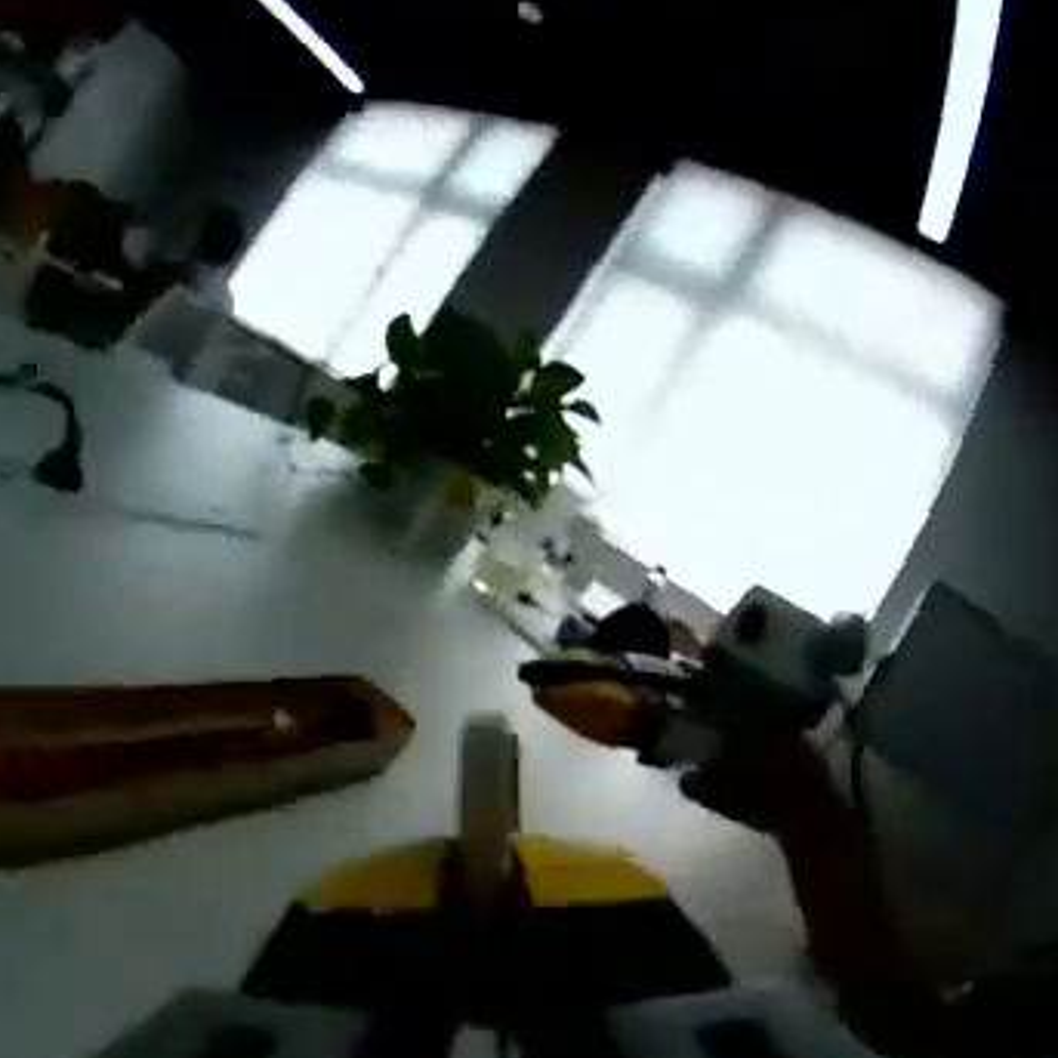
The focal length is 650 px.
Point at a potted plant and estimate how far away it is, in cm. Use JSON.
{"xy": [458, 424], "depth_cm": 95.3}
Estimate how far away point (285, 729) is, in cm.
27.3
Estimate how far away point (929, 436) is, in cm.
206.0
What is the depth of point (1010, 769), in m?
1.544
